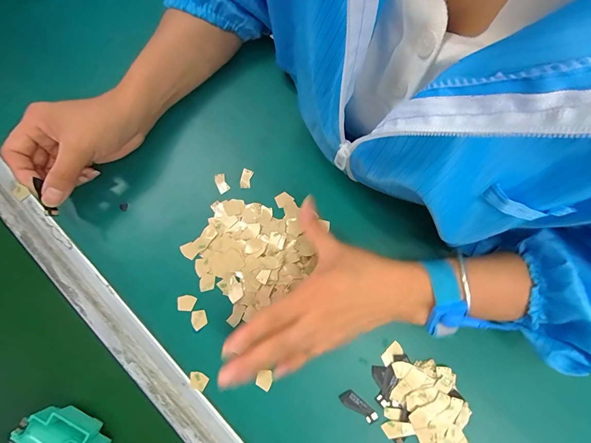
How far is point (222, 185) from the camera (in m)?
0.34
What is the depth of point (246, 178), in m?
0.34
